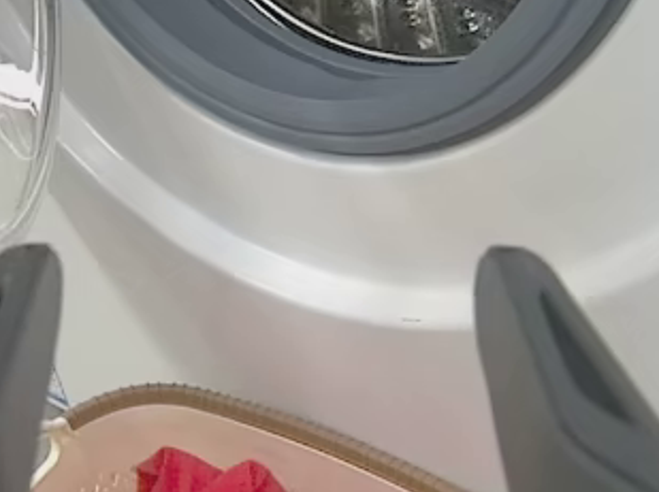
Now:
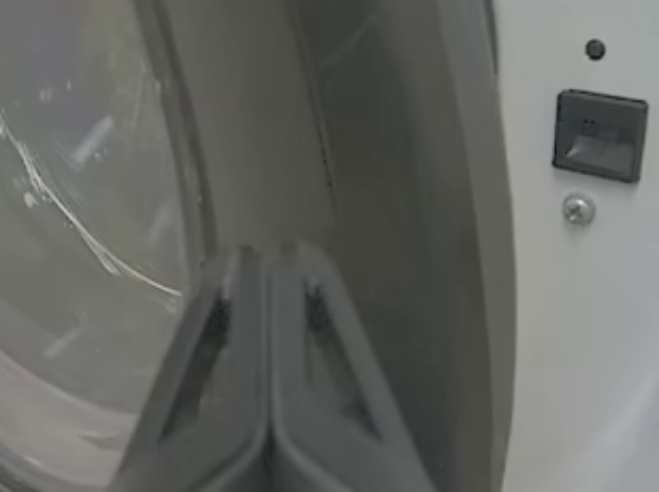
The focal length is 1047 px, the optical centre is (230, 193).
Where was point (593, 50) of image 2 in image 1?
out of view
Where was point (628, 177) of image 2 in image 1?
out of view
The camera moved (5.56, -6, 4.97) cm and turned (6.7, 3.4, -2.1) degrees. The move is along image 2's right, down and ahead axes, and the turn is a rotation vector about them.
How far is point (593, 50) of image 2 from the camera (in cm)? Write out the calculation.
In image 1: out of view, so can't triangulate
Depth ~ 26.6 cm
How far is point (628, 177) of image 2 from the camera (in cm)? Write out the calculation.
In image 1: out of view, so can't triangulate
Depth ~ 27.2 cm
